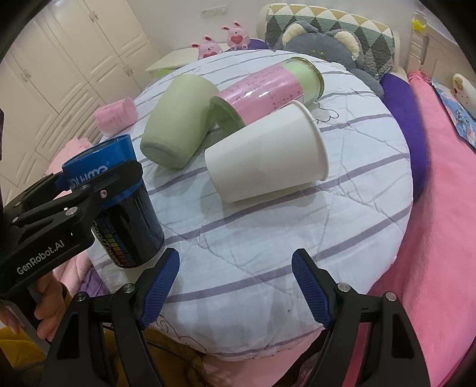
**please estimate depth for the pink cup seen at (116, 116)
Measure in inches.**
About 10.0 in

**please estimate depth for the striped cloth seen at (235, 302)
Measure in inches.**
About 5.4 in

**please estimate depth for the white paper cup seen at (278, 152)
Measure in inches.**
About 4.8 in

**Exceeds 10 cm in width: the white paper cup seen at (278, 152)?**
No

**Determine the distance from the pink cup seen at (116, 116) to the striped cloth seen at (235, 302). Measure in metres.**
About 0.341 m

